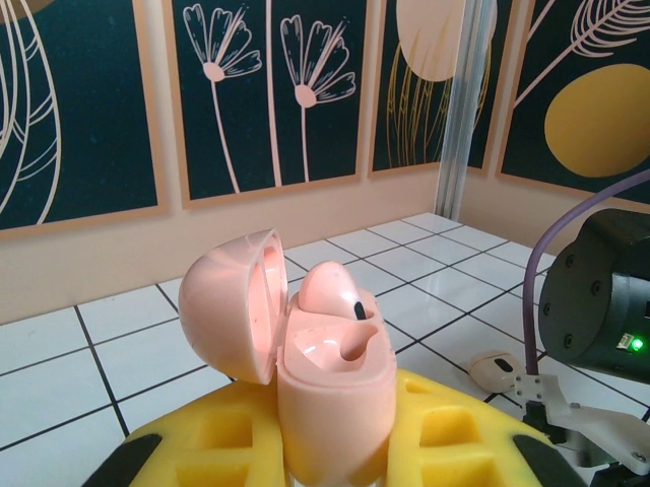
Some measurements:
The distance from the camera to the point at x=191, y=247 is 57.6 centimetres.
The estimated distance from the point at x=351, y=160 to the point at x=130, y=14 is 39.5 centimetres.
Between the point at x=196, y=387 and the point at x=351, y=160, the one lying at greater depth is the point at x=351, y=160.
Of the point at x=185, y=142 and the point at x=130, y=14, the camera is closer to the point at x=130, y=14.
The depth of the point at x=184, y=347 is 43.6 centimetres.
Seen from the camera, the point at x=500, y=447 lies at a depth of 6.1 centimetres.
